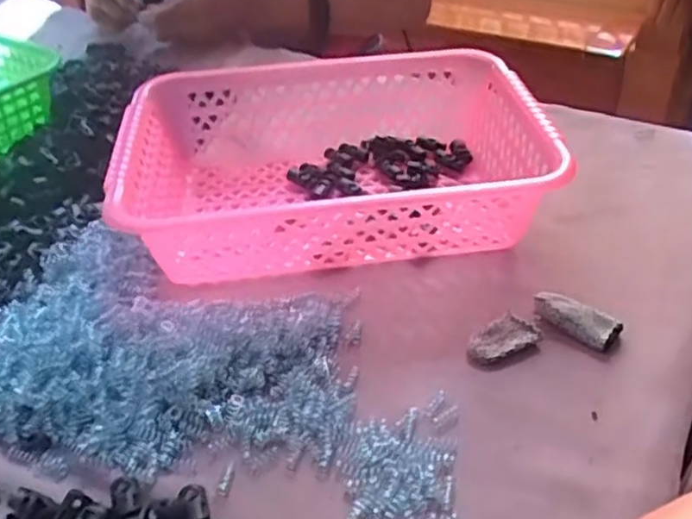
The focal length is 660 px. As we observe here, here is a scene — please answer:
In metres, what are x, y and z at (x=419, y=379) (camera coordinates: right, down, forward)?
(0.045, 0.073, 0.402)

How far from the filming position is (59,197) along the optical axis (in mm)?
554

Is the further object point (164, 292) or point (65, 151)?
point (65, 151)

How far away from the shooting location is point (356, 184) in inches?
21.69

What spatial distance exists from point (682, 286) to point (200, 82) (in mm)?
412

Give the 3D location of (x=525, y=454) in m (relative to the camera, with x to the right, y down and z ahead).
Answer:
(0.095, 0.104, 0.353)

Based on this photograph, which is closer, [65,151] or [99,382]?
[99,382]

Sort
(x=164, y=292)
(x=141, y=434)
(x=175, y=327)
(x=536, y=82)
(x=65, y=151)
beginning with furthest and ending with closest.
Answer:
1. (x=536, y=82)
2. (x=65, y=151)
3. (x=164, y=292)
4. (x=175, y=327)
5. (x=141, y=434)

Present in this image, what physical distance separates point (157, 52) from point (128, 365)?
582 millimetres

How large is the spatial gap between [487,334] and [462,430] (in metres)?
0.077

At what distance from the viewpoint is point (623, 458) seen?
0.348 m

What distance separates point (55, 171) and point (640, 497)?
1.607ft

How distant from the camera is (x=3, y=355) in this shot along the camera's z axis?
396 mm

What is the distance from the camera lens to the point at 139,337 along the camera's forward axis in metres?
0.397

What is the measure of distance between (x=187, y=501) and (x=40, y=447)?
0.318ft

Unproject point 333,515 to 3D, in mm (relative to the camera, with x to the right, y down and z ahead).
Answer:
(-6, 128, 331)

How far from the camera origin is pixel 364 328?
1.416 ft

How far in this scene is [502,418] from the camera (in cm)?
37.0

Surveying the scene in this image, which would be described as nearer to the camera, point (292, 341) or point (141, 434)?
point (141, 434)

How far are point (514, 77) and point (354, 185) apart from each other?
0.159 metres

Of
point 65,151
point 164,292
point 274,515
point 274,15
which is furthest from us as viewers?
point 274,15

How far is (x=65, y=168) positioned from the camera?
1.840ft

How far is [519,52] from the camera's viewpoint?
1461 millimetres
